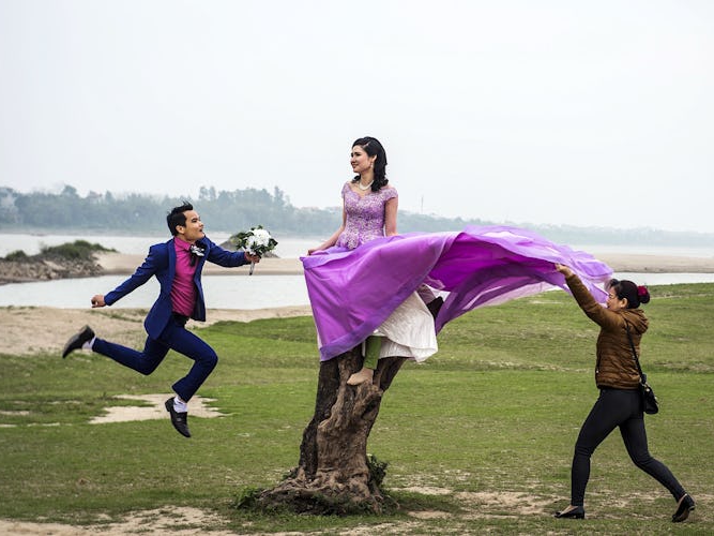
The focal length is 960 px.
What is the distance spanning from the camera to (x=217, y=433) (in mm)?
16676

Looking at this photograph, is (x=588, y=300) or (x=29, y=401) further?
(x=29, y=401)

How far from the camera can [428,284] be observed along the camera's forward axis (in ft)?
35.0

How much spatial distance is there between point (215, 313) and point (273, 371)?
15818 mm

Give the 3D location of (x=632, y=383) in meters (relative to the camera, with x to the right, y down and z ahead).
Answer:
(2.68, 1.12, 9.31)

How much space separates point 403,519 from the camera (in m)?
9.81

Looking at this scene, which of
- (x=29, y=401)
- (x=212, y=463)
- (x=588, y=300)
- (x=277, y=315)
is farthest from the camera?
(x=277, y=315)

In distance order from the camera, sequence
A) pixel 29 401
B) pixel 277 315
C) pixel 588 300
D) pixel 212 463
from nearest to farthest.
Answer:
pixel 588 300, pixel 212 463, pixel 29 401, pixel 277 315

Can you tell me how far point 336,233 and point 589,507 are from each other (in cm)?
412

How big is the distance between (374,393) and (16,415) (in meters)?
10.8

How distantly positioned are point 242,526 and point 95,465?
5.00 m

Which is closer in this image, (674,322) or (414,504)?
(414,504)

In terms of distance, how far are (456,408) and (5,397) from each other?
31.3 ft

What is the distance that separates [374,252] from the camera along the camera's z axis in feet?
32.0

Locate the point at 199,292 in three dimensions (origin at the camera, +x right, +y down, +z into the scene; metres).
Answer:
(-1.70, 0.26, 10.41)

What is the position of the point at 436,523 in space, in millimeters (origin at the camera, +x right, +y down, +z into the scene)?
(785, 2528, 9506)

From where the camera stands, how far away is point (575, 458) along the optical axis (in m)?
9.63

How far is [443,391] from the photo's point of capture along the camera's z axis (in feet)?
71.6

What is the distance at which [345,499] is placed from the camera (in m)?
10.1

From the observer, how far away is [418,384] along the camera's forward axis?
23122 mm

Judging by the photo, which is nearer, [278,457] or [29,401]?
[278,457]

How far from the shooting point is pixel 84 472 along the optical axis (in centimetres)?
1327

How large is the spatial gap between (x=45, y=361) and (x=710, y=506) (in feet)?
64.5
